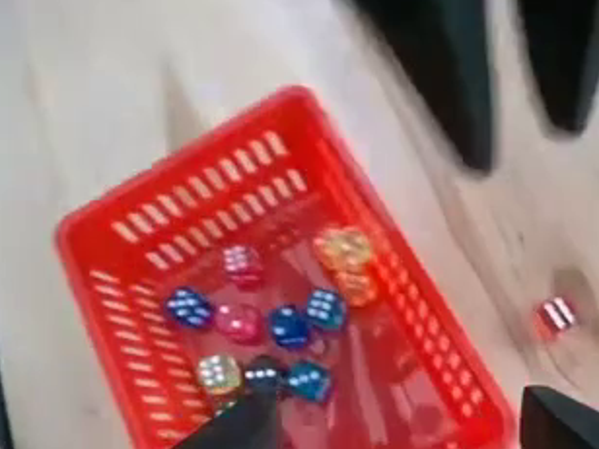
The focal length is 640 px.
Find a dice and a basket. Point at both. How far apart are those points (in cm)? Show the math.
Dice: pixel (189, 308), depth ~ 26.9 cm
Basket: pixel (263, 183), depth ~ 27.1 cm
Offset in the image plane ~ 6.2 cm
Depth offset = 27.1 - 26.9 = 0.2 cm
Total distance = sqrt(offset in the image plane**2 + depth offset**2) = sqrt(6.2**2 + 0.2**2) = 6.2 cm
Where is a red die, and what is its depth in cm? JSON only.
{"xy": [236, 321], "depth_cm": 26.5}
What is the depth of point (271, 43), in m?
0.319
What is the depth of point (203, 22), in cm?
33.0
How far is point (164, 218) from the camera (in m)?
0.260
